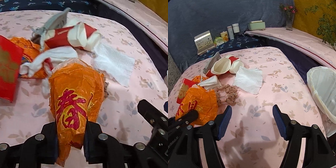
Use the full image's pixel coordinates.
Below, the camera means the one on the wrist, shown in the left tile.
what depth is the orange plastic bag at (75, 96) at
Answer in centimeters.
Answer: Approx. 9.5 centimeters.
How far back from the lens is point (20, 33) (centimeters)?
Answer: Approx. 26.3 centimeters.
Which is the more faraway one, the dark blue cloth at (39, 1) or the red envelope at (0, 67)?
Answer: The dark blue cloth.
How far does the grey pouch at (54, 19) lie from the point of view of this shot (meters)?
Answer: Approx. 0.215 meters.
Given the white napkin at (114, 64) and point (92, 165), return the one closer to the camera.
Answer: Point (92, 165).
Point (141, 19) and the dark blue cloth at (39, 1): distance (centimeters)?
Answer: Approx. 53.5 centimeters.
